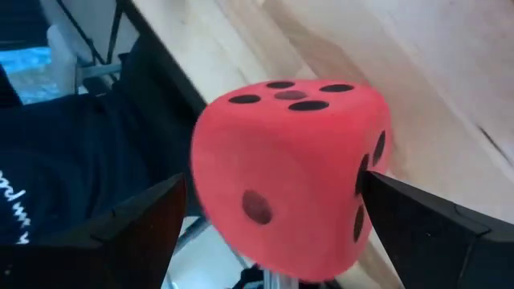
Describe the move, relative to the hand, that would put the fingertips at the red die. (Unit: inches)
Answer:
0.0 inches to the right, 1.1 inches up, 0.5 inches back.
